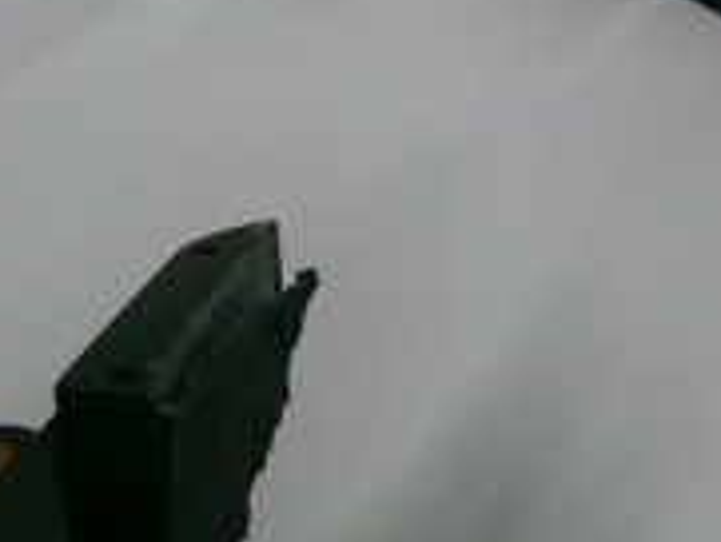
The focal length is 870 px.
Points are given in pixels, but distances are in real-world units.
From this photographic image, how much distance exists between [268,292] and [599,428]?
0.110 metres

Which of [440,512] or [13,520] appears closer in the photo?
[13,520]

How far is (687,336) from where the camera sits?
19.5 cm

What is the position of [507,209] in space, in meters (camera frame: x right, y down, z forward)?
(0.037, -0.015, 0.211)

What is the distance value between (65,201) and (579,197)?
0.121 meters

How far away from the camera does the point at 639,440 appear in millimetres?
180

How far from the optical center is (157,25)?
0.777 feet

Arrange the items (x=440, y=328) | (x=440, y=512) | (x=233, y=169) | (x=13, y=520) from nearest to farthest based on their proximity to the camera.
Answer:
(x=13, y=520) → (x=440, y=512) → (x=440, y=328) → (x=233, y=169)

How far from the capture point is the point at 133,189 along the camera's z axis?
0.207 meters

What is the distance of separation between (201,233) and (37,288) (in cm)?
3.5

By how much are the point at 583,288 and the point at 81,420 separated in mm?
148

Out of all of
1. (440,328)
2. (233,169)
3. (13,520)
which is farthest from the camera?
(233,169)

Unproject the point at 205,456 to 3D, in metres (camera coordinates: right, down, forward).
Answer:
(-0.013, 0.016, 0.077)

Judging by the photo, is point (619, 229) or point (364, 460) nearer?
point (364, 460)

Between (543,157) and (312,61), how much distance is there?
6.7 cm

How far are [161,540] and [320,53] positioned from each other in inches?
7.16

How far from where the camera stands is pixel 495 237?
0.676ft

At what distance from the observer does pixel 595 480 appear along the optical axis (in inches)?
6.88

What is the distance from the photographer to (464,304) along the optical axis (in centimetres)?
19.5

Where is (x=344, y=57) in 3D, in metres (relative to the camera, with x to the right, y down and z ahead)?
(-0.004, -0.058, 0.236)

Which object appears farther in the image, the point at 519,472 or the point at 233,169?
the point at 233,169

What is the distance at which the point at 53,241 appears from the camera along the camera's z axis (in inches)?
7.81

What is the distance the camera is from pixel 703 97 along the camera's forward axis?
0.238 meters
